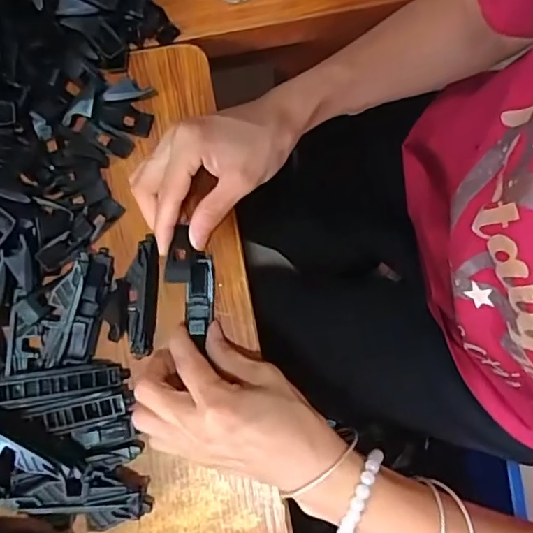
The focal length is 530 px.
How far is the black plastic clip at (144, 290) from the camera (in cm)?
36.1
